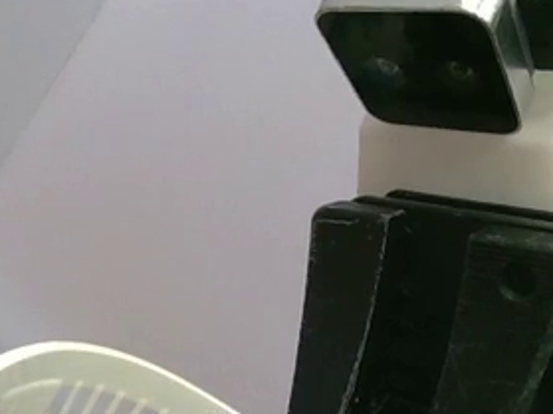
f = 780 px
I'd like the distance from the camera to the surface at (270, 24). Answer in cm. Depth: 83.3 cm.
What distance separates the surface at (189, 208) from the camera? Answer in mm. Its depth is about 844 mm.
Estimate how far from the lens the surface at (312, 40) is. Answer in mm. The surface at (312, 40) sits about 817 mm away.
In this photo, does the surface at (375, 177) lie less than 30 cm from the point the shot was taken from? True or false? true
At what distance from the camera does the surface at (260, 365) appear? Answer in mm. Around 800 mm.
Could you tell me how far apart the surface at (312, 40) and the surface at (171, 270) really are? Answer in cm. I get 28.2 cm.
